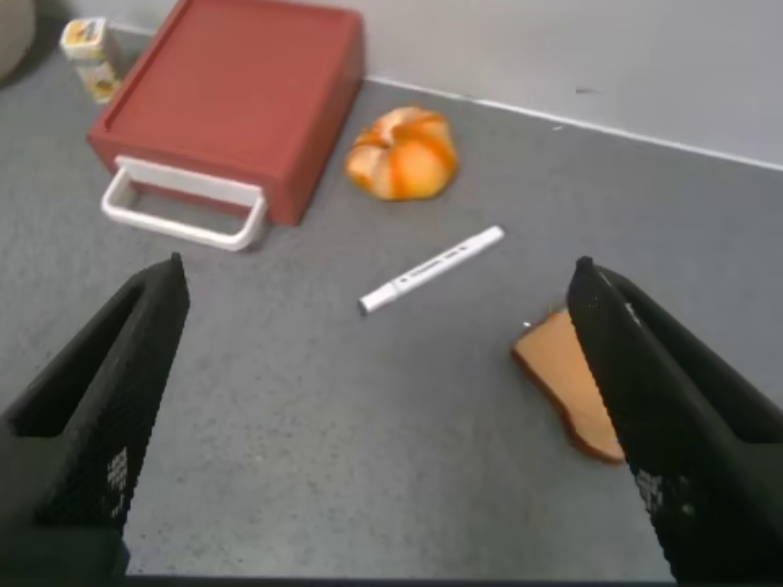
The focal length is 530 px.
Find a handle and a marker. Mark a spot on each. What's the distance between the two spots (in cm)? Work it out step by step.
Handle: pixel (142, 172), depth ≈ 49.0 cm
Marker: pixel (436, 266), depth ≈ 45.8 cm
Offset across the image ≈ 28.1 cm
Depth offset = 49.0 − 45.8 = 3.2 cm
Total distance = √(offset across the image² + depth offset²) = √(28.1² + 3.2²) = 28.3 cm
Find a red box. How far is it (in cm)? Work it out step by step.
Location: (230, 105)
Opposite edges: (144, 54), (336, 136)
Size in pixels = √((336 − 144)² + (136 − 54)²) = 209 px
Real size ≈ 20.2 cm
Distance = focal length × real size ÷ size in pixels = 530 × 20.2 ÷ 209 = 51.2 cm
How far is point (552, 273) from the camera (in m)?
0.460
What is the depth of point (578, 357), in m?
0.406
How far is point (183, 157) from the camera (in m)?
0.452
